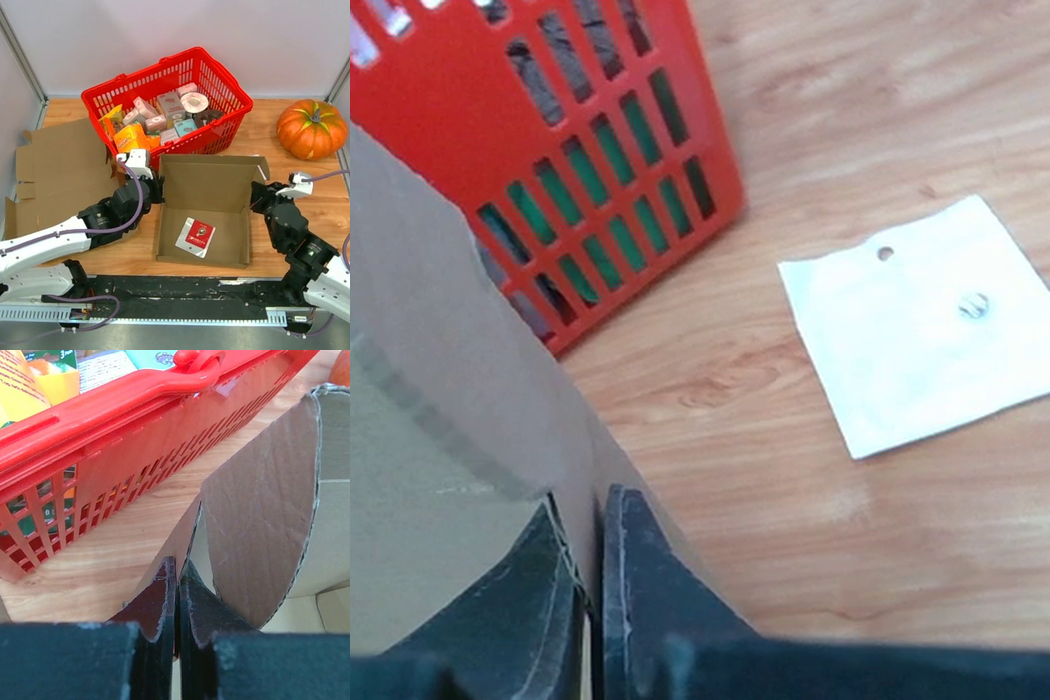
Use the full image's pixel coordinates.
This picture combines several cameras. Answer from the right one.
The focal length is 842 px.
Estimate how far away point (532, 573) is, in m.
0.104
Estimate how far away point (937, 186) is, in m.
0.382
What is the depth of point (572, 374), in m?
0.432
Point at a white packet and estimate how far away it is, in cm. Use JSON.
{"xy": [939, 323], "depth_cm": 34.2}
